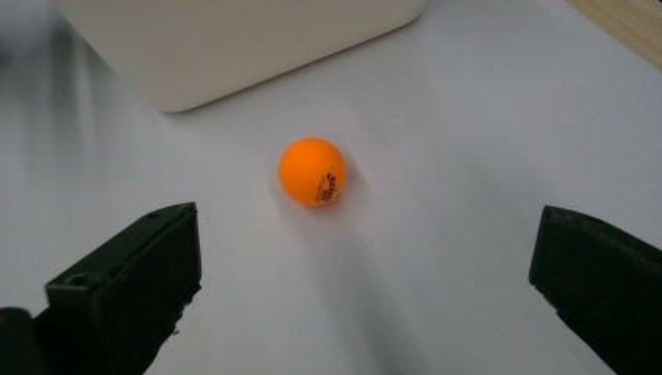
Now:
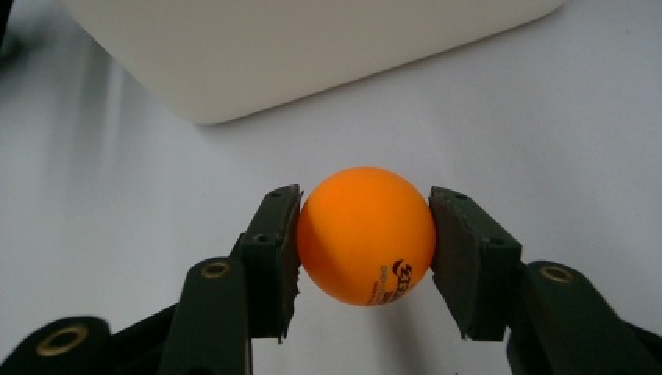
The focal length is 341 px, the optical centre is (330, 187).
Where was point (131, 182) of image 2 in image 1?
[114, 161]
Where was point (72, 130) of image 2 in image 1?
[48, 128]
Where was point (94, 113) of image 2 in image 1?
[67, 113]
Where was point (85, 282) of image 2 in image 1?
[87, 238]
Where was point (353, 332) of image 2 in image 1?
[304, 232]
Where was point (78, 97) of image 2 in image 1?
[48, 102]
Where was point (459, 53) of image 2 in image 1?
[358, 50]
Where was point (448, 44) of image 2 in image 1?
[348, 43]
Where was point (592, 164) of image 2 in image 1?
[444, 113]
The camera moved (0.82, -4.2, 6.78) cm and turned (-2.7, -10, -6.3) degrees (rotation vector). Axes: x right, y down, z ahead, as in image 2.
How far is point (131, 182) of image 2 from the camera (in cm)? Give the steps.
In image 1: (114, 161)
Lens distortion: small
Corrected for the turn = (114, 161) rotated by (2.7, 10, 6.3) degrees = (193, 129)
Parallax in x = 193 - 131 = 62 px
Pixels from centre = 193 - 330 = -137 px
Depth = (focal length * move right - pixels from centre * move ahead) / parallax = (341 * 0.82 - (-137) * 6.78) / 62 = (279.62 - (-928.86)) / 62 = 1208.48 / 62 = 19.5 cm
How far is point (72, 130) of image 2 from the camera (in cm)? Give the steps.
In image 1: (48, 128)
Lens distortion: small
Corrected for the turn = (48, 128) rotated by (2.7, 10, 6.3) degrees = (142, 94)
Parallax in x = 142 - 72 = 70 px
Pixels from centre = 142 - 330 = -188 px
Depth = (focal length * move right - pixels from centre * move ahead) / parallax = (341 * 0.82 - (-188) * 6.78) / 70 = (279.62 - (-1274.64)) / 70 = 1554.26 / 70 = 22.2 cm
